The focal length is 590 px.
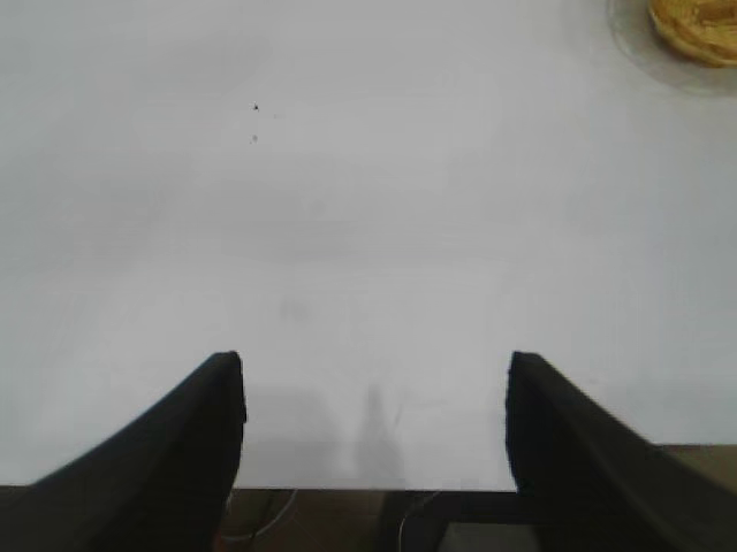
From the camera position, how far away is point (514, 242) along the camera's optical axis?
11.46 inches

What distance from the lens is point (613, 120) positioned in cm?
31.6

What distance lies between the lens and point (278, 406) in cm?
26.2

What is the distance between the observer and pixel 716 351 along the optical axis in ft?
0.906

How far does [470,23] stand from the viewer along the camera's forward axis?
1.099 feet

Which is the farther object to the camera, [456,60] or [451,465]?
[456,60]

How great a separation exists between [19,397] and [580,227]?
10.60 inches

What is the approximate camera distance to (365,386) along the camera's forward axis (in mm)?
266

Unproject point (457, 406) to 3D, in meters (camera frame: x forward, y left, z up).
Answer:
(0.265, -0.036, -0.065)

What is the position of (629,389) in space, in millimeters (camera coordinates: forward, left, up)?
(269, -114, -58)

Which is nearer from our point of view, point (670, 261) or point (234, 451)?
point (234, 451)

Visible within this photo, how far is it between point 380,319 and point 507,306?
0.197ft

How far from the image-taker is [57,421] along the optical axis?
0.257 metres

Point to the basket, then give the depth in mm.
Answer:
[697,30], 317 mm

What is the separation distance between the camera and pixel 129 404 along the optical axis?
0.261 m

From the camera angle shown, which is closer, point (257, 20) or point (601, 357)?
point (601, 357)

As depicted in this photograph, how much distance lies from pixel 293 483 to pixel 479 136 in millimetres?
191

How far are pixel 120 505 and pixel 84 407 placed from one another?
217 millimetres
